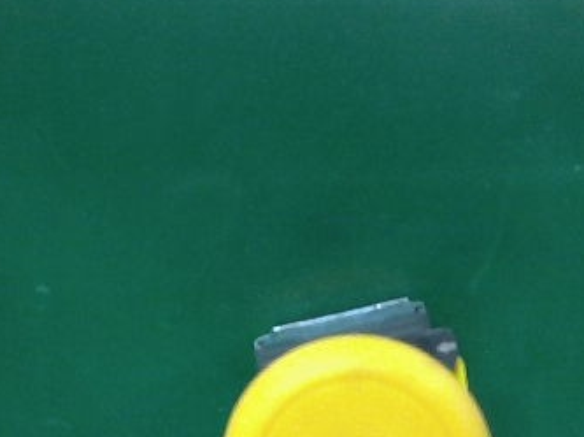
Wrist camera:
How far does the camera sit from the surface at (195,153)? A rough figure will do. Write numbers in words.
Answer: seven inches
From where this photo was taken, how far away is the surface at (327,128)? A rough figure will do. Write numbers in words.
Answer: seven inches
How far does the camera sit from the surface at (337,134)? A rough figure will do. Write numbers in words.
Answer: seven inches
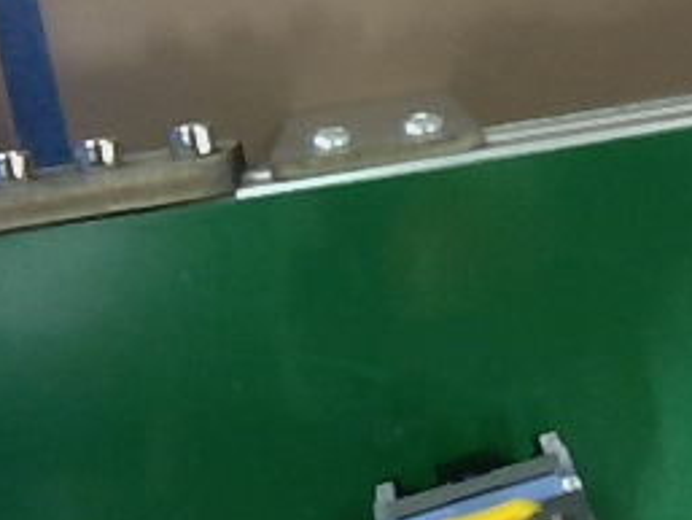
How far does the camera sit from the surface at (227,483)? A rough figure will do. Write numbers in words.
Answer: eight inches
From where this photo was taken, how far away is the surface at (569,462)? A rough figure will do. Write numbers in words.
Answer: seven inches
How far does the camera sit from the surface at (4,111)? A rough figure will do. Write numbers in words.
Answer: ten inches
